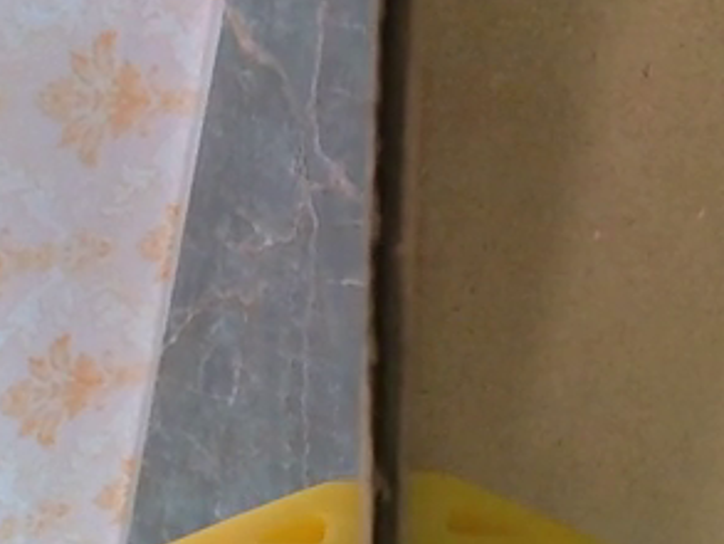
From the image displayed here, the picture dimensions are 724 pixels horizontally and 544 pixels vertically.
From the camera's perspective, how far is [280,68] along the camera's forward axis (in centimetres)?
38.9

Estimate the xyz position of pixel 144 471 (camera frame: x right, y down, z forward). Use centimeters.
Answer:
(-10.6, 9.6, 48.9)

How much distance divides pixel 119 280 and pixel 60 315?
3.2 centimetres

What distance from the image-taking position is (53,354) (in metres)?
0.46

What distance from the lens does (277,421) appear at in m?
0.42

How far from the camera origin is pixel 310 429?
405mm

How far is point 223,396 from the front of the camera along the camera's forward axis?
44.1 cm

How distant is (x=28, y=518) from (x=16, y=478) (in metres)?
0.03

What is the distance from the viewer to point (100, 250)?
1.479 ft

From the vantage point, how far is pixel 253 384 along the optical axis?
16.77 inches

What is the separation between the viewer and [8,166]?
400mm

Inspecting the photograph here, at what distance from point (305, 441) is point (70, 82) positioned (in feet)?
0.58

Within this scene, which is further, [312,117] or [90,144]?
[90,144]

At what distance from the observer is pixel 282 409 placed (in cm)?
41.4

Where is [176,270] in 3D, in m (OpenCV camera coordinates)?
(-0.086, -0.001, 0.453)

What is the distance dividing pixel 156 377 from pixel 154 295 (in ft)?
0.13

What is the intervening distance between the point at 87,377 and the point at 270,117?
17.0 centimetres

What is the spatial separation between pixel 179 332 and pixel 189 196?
6.4cm

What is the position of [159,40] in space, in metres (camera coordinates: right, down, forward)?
(-0.090, -0.103, 0.424)
